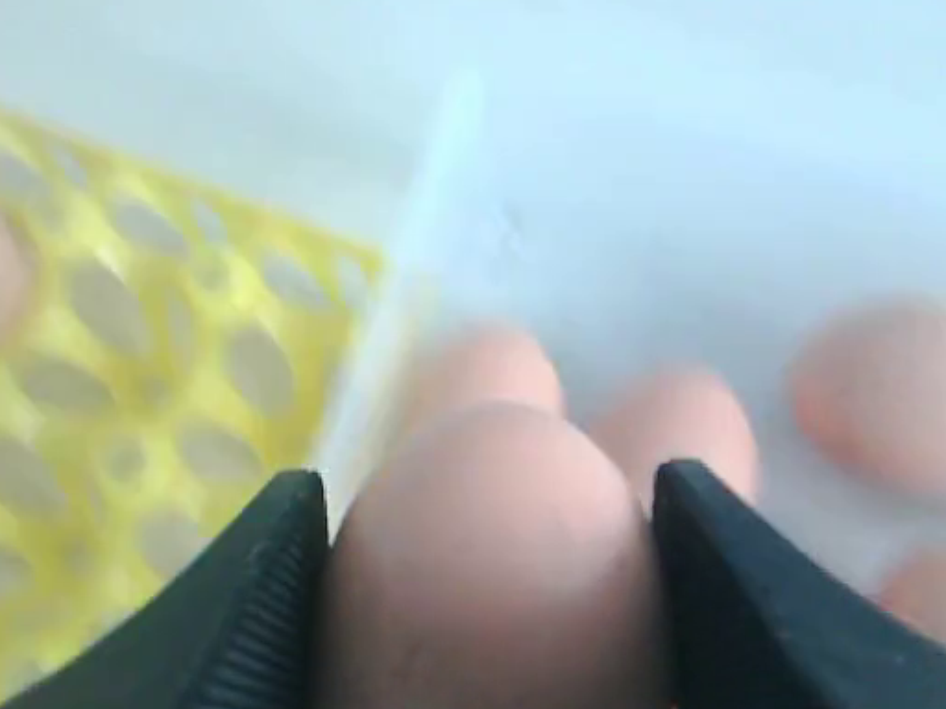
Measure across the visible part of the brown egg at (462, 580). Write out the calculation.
True size ≈ 3.8 cm
Opposite edges: (326, 580), (658, 580)
Size in pixels = 658 − 326 = 332 px
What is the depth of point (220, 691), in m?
0.075
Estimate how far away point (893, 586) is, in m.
0.212
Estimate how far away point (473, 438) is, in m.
0.107
